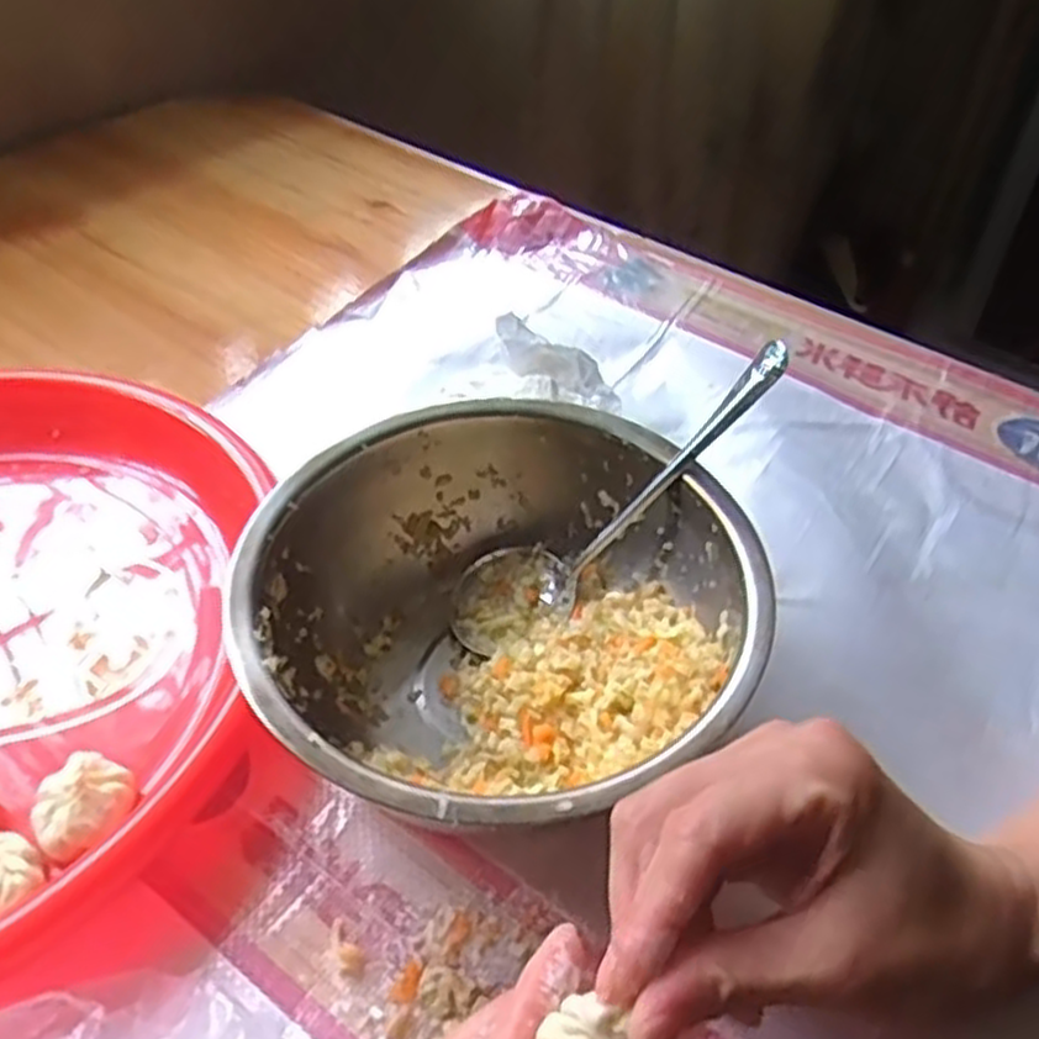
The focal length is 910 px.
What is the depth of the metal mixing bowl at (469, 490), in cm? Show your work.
Edges: (222, 613), (775, 613)
Real span across the view ≈ 21.1 cm
Span in pixels = 775 − 222 = 553 px
Distance from the camera = focal length × real span / span in pixels = 910 × 21.1 / 553 = 34.7 cm
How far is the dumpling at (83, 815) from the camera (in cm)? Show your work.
Edges: (40, 849), (129, 770)
Real span across the view ≈ 4.1 cm
Span in pixels = √((129 − 40)² + (849 − 770)²) = 119 px
Distance from the camera = focal length × real span / span in pixels = 910 × 4.1 / 119 = 31.4 cm
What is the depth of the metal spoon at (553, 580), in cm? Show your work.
Edges: (451, 619), (787, 366)
Real span across the view ≈ 17.1 cm
Span in pixels = √((787 − 451)² + (619 − 366)²) = 421 px
Distance from the camera = focal length × real span / span in pixels = 910 × 17.1 / 421 = 37.0 cm
